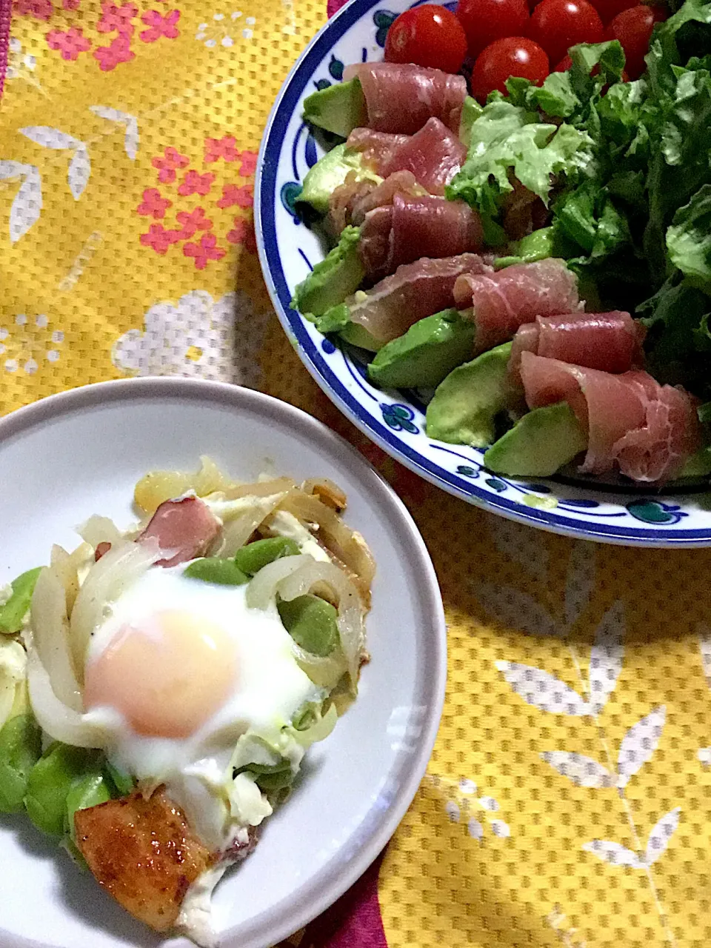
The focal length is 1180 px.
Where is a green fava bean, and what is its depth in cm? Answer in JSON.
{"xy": [54, 785], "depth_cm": 30.8}
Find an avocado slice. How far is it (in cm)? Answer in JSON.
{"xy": [538, 443], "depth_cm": 35.8}
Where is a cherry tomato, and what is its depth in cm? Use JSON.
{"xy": [507, 64], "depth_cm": 41.7}
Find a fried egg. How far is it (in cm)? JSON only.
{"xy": [189, 688], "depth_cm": 31.3}
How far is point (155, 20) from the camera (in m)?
0.46
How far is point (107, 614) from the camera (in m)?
0.33
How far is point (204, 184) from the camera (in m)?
0.43
